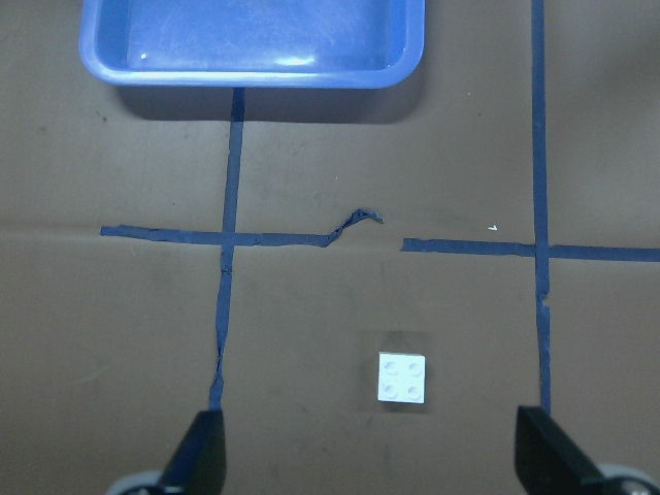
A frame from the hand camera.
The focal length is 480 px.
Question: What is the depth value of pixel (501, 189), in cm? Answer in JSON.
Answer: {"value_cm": 36.8}

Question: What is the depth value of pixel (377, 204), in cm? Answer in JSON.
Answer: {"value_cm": 37.1}

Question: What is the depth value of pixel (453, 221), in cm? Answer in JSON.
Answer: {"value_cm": 36.7}

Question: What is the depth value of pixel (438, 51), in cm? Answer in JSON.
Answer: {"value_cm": 38.6}

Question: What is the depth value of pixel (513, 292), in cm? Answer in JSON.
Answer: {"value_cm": 35.7}

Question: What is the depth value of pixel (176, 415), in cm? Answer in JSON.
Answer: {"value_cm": 35.5}

